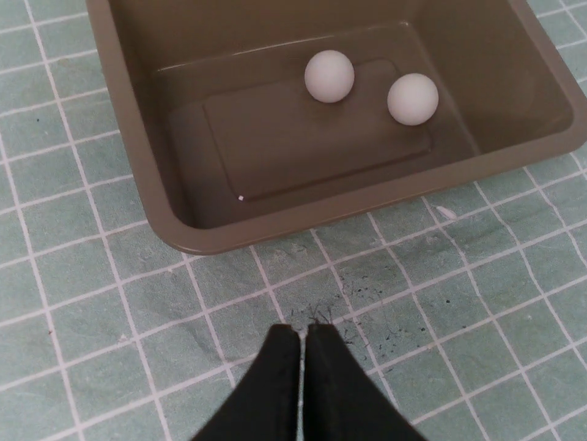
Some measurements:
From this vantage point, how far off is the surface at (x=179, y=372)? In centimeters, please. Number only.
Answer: 35.6
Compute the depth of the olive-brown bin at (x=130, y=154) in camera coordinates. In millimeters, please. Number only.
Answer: 317
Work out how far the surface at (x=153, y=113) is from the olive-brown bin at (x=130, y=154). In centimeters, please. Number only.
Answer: 8.5
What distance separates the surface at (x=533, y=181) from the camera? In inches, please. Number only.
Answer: 18.0
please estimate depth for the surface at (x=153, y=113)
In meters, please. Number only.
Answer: 0.393
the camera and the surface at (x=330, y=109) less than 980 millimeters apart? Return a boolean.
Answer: True
